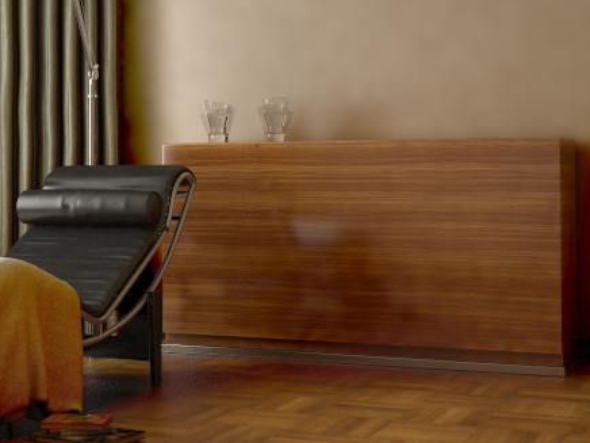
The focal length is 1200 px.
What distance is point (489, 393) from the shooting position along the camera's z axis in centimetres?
422

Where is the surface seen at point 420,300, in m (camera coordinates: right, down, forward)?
(0.49, 0.30, 4.75)

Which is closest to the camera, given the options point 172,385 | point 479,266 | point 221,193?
point 172,385

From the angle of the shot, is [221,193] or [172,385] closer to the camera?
[172,385]

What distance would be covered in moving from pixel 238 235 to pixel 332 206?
0.43 m

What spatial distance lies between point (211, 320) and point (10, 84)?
1.40 m

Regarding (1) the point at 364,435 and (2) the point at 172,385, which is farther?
(2) the point at 172,385

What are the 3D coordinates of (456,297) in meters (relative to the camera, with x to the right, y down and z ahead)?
(0.62, 0.29, 4.70)

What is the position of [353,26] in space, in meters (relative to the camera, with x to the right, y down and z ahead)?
(0.26, -0.86, 5.26)

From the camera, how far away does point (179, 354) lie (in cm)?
511

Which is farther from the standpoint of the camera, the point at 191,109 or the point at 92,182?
the point at 191,109

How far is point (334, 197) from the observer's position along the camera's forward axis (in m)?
4.86

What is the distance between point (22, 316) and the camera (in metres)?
3.47

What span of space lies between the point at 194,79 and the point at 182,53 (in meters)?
0.14

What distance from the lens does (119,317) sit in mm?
5444

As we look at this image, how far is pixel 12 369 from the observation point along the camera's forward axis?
3429 mm

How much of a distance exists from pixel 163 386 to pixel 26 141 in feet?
5.11

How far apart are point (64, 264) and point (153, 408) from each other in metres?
0.69

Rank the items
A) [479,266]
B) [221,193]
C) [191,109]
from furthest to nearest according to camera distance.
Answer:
1. [191,109]
2. [221,193]
3. [479,266]

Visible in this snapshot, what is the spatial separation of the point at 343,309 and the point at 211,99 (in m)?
1.27

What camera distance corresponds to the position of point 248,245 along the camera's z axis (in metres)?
5.00

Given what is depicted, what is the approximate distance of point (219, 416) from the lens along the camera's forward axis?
12.4 ft

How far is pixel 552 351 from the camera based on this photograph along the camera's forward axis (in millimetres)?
4574
